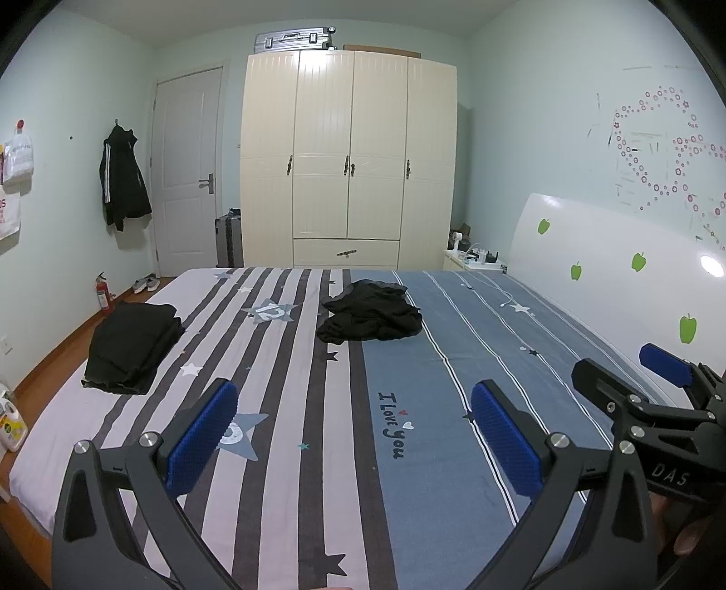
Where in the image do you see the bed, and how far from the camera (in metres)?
(408, 499), 0.385 metres

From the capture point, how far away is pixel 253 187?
179.2cm

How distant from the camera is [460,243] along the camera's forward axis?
2.017 m

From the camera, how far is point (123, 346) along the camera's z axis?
1.893 feet

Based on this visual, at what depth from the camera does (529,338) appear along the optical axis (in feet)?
2.872

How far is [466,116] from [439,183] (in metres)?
1.032

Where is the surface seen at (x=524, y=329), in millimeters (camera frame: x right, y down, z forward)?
(642, 120, 933)

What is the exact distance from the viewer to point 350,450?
48.3 cm

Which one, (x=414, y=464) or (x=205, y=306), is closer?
(x=414, y=464)

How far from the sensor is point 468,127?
2.164 meters

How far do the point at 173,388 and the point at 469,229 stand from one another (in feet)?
8.097

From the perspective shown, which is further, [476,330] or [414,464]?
[476,330]

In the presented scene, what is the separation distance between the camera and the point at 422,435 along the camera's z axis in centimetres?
51.9

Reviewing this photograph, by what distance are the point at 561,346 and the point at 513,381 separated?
1.159ft

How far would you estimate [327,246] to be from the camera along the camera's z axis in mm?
2005

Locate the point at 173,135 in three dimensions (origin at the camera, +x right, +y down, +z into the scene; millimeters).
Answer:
(-1797, -1596, 1955)

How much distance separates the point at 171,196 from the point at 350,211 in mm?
1853

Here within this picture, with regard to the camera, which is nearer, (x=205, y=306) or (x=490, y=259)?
(x=205, y=306)
